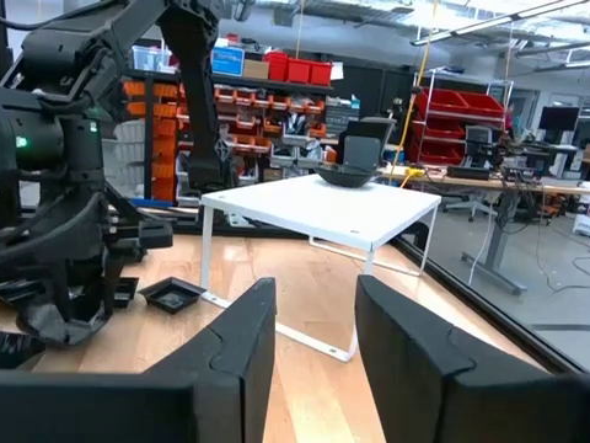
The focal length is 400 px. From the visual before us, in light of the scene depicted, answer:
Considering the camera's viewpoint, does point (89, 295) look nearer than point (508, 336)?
Yes

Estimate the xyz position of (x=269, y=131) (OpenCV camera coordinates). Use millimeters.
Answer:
(-146, -511, 2247)

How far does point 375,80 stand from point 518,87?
182.6cm

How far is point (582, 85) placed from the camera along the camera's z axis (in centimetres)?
486.3

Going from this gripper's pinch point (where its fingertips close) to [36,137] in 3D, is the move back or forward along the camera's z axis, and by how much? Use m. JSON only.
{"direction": "forward", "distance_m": 0.189}

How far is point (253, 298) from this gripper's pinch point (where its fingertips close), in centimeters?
2.5

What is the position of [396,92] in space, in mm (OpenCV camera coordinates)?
(1119, -1428, 4477)

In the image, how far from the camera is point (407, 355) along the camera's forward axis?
0.072 metres

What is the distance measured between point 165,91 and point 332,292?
216.6 cm

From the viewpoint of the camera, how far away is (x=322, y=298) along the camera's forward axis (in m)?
0.556

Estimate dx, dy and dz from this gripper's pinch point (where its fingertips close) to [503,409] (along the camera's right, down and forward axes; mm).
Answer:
(20, 3, -63)

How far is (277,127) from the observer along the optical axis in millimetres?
2240

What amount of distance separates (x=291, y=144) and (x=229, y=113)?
39.2cm

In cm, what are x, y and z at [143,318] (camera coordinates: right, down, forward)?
(-17.5, 11.1, 44.6)

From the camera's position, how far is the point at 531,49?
4781 mm

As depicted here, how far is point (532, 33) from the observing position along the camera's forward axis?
15.494 ft

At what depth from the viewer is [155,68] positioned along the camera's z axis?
2.348m

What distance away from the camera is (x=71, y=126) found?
0.329m

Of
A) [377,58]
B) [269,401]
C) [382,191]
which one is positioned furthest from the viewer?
[377,58]

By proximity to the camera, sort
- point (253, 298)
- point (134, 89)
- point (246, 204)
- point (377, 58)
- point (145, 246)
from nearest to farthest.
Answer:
1. point (253, 298)
2. point (145, 246)
3. point (246, 204)
4. point (134, 89)
5. point (377, 58)

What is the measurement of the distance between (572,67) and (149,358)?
19.203 ft

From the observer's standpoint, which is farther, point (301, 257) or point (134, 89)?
point (134, 89)

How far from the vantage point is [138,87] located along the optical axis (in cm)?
239.7

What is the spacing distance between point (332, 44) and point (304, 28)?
365 mm

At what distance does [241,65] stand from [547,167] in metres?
2.677

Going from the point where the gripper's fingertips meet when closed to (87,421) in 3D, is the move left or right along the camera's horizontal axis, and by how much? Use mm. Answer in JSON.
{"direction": "left", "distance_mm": 23}
